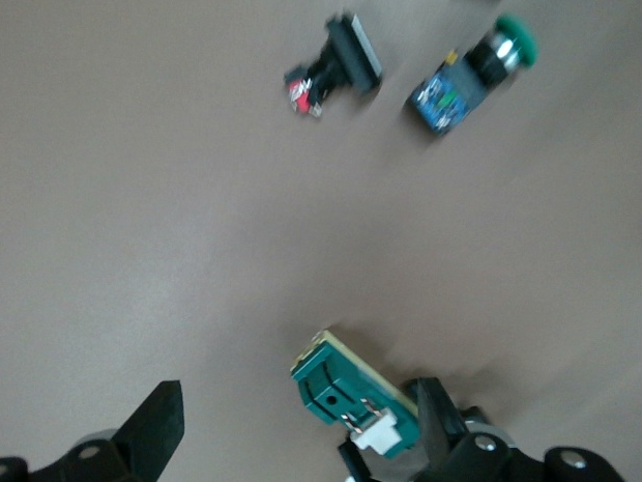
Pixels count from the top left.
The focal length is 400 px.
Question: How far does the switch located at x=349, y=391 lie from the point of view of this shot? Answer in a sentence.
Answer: The scene depth at the switch located at x=349, y=391 is 12.2 inches.

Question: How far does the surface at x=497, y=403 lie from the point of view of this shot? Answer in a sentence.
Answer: The scene depth at the surface at x=497, y=403 is 14.1 inches.

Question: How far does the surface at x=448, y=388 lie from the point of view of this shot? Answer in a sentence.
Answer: The scene depth at the surface at x=448, y=388 is 14.0 inches.

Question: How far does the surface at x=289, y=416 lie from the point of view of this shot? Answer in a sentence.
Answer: The scene depth at the surface at x=289, y=416 is 14.6 inches.

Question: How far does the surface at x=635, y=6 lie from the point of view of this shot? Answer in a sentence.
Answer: The scene depth at the surface at x=635, y=6 is 10.3 inches.

